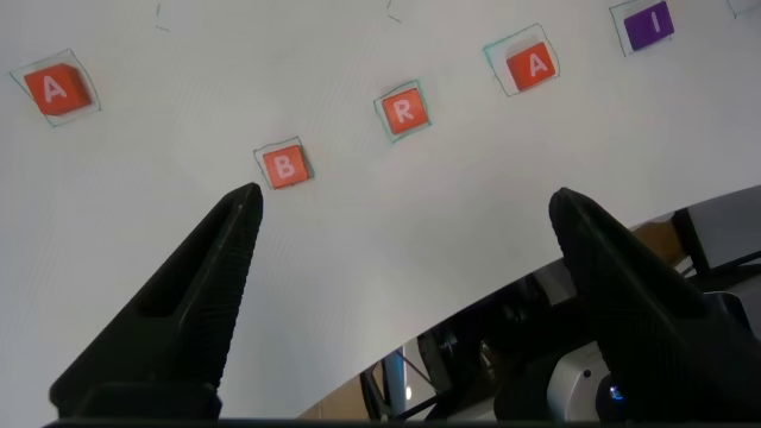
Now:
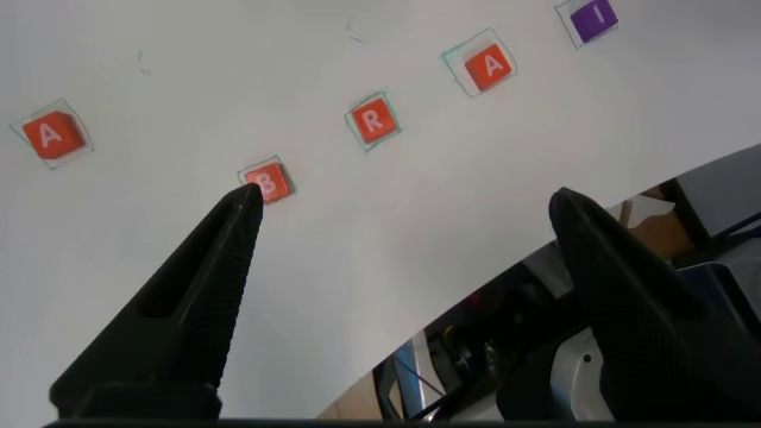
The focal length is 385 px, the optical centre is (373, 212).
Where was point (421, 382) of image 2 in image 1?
[406, 363]
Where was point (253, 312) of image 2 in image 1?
[259, 296]
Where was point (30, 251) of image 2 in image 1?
[27, 212]
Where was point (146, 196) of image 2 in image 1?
[155, 166]
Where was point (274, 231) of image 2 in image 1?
[287, 216]
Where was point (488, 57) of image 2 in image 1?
[533, 56]
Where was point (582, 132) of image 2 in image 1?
[616, 146]
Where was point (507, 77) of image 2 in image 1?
[549, 79]
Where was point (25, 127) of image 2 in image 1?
[27, 78]
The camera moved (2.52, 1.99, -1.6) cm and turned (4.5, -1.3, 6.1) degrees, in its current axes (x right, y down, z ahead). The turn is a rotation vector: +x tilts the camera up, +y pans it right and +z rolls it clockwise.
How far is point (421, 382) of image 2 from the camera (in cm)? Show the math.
Same point in image 1: (406, 363)
Lens distortion: small
Without the rotation = (406, 363) rotated by (-4.5, 1.3, -6.1) degrees = (434, 394)
Parallax in x = 434 - 421 = 13 px
Pixels from centre = 434 - 373 = 61 px
Depth = (focal length · move right - pixels from centre · move ahead) / parallax = (385 · 2.52 - 61 · (-1.6)) / 13 = (970.2 - (-97.6)) / 13 = 1067.8 / 13 = 82.1 cm
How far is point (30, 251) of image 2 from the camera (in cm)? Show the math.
Same point in image 1: (27, 212)
Lens distortion: small
Without the rotation = (27, 212) rotated by (-4.5, 1.3, -6.1) degrees = (44, 278)
Parallax in y = 278 - 251 = 27 px
Pixels from centre = 278 - 212 = 66 px
Depth = (focal length · move down - pixels from centre · move ahead) / parallax = (385 · 1.99 - 66 · (-1.6)) / 27 = (766.15 - (-105.6)) / 27 = 871.75 / 27 = 32.3 cm
